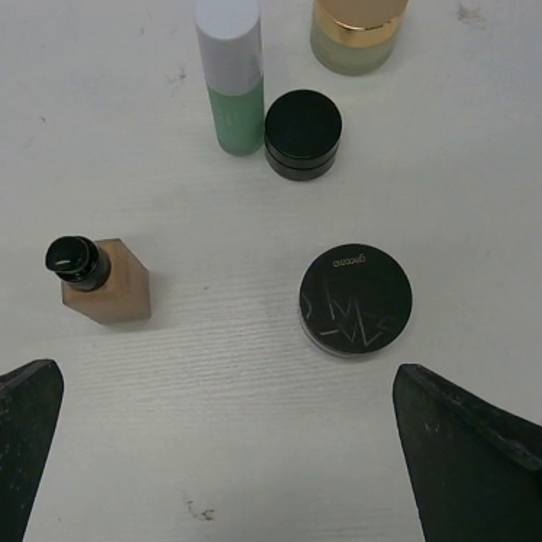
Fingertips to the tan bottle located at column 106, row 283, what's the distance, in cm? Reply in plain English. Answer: Close to 14 centimeters.
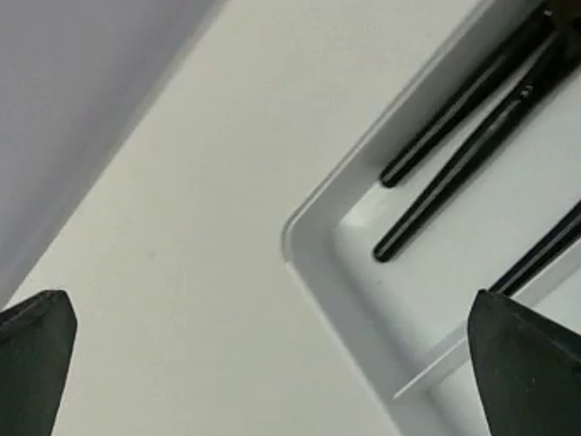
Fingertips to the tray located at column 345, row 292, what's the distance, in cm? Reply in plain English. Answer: Close to 22 centimeters.
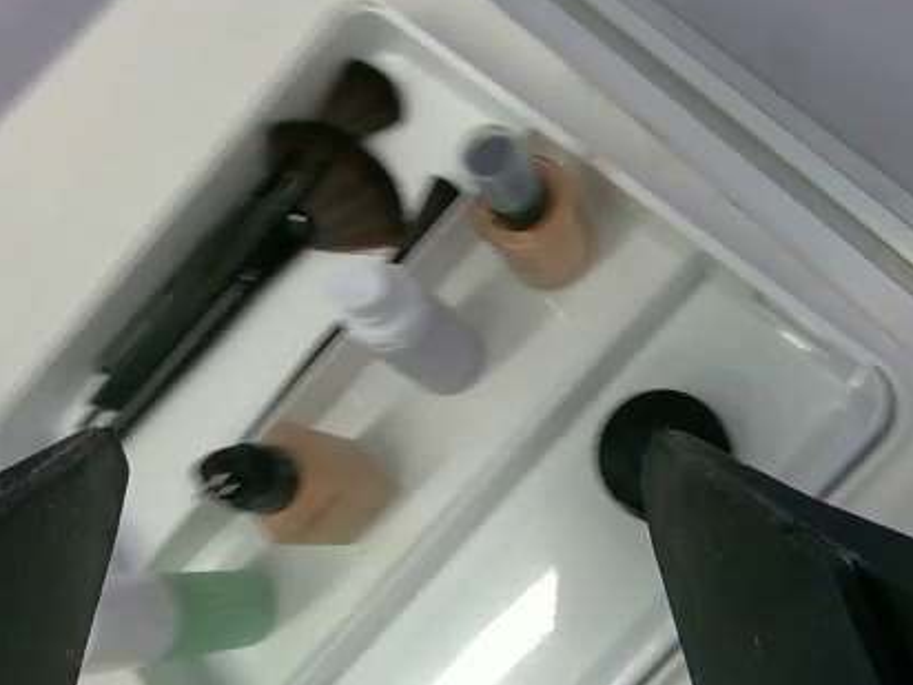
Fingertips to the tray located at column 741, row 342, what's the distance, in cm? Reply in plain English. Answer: Close to 22 centimeters.
